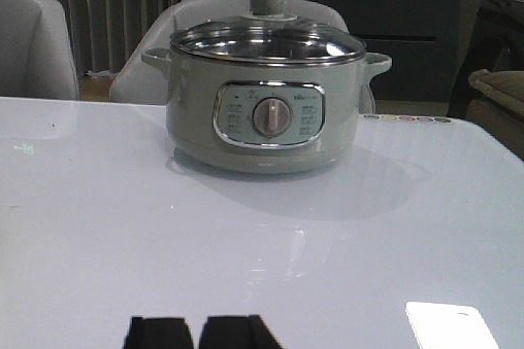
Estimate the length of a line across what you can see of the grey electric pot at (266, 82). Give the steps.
Real size ≈ 20.6 cm
Edges: (206, 163), (297, 18)
Size in pixels = √((297 − 206)² + (163 − 18)²) = 171 px
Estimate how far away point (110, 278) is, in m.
0.42
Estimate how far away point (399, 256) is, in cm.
46.4
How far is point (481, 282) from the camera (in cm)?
43.2
